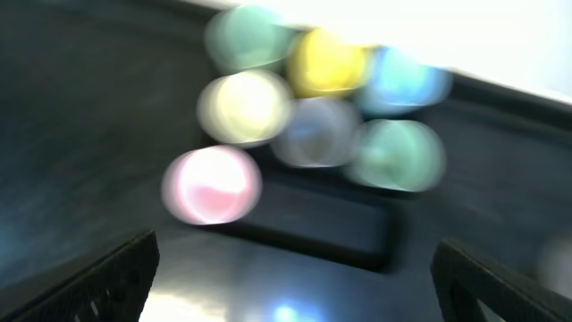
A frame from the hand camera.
In photo terms, if a rope tied to the blue cup at pixel column 402, row 76 is pulled rightwards, does the blue cup at pixel column 402, row 76 move away from the centre or toward the centre?
A) away from the centre B) toward the centre
A
Sweeping a ruler's edge top-to-bottom across the picture, which object does it meet first, the teal cup at pixel column 246, row 36 or the cream cup at pixel column 244, row 106?
A) the cream cup B) the teal cup
B
Tapping the teal cup at pixel column 246, row 36 on its right side as the camera sees it: will that move the teal cup at pixel column 246, row 36 away from the blue cup at pixel column 402, row 76?
A) yes B) no
A
If pixels are streamed from the bottom row upward, does the cream cup at pixel column 244, row 106 arrive before the pink cup at pixel column 211, row 184?
A) yes B) no
B
